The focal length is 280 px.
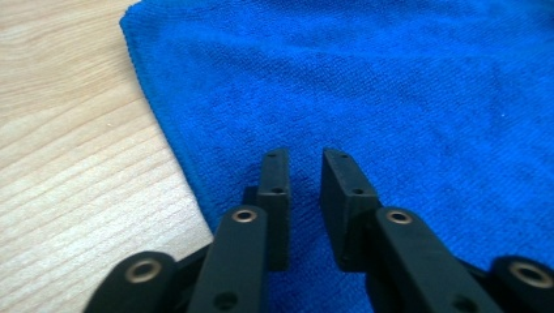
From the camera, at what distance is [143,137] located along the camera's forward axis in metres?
0.124

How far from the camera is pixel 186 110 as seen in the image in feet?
0.432

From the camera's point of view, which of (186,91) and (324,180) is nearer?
(324,180)

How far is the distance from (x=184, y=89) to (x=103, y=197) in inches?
2.37

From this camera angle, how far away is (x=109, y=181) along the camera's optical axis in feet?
0.370

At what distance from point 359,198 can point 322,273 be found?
0.106 ft

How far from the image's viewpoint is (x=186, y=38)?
148mm

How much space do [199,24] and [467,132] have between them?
15.3 centimetres

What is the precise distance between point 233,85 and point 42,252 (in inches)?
3.98

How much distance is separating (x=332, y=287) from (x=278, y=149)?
0.049 metres

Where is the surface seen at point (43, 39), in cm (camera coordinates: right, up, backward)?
(-11.8, 5.9, -14.3)

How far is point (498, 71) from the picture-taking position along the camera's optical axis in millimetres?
170

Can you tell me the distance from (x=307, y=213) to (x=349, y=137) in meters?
0.051

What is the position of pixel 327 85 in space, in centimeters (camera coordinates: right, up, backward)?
(2.6, 3.7, -14.7)

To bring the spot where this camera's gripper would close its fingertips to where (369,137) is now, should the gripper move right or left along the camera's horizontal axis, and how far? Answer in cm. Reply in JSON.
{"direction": "right", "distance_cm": 3.4}

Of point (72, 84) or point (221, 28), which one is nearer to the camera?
point (72, 84)

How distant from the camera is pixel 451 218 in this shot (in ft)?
0.369

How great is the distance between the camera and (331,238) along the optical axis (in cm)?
8.7

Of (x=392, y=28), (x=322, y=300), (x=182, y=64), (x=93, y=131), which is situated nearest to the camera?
(x=322, y=300)

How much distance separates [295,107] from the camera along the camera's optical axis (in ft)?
0.459

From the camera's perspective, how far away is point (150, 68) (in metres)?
0.139

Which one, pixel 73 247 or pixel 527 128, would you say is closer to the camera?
pixel 73 247

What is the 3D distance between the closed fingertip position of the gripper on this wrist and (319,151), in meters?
0.012

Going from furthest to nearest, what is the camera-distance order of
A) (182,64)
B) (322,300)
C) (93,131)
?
(182,64) > (93,131) > (322,300)

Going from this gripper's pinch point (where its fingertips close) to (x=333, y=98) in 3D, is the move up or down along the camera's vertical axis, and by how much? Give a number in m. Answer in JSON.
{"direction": "up", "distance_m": 0.037}

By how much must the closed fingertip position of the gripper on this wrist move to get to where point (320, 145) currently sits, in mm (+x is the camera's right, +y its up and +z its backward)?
(9, 12, -7)

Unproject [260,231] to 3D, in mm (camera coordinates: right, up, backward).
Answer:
(-4, -17, -64)
